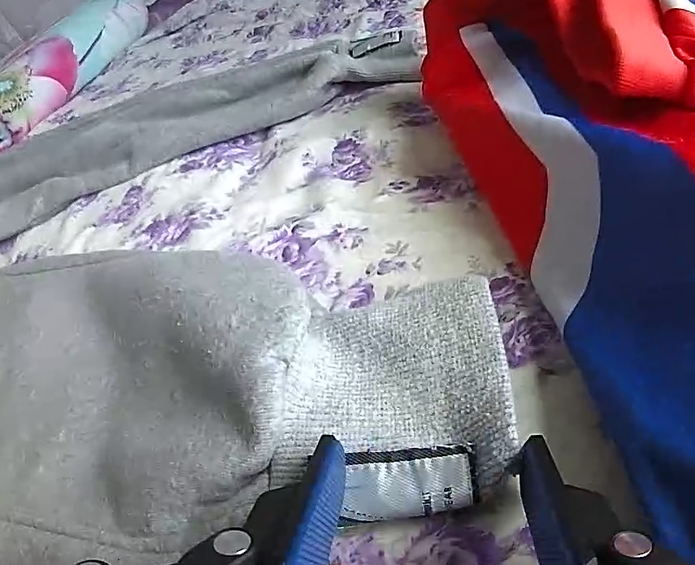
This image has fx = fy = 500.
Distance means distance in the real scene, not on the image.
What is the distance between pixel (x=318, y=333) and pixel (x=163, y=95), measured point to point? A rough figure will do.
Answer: 36 cm.
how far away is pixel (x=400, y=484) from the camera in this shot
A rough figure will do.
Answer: 12 cm.
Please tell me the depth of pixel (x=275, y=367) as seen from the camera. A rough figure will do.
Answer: 14 cm.
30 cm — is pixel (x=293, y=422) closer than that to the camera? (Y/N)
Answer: Y.
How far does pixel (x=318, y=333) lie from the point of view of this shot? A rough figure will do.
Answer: 16 cm.
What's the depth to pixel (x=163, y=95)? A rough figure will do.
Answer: 42 cm.
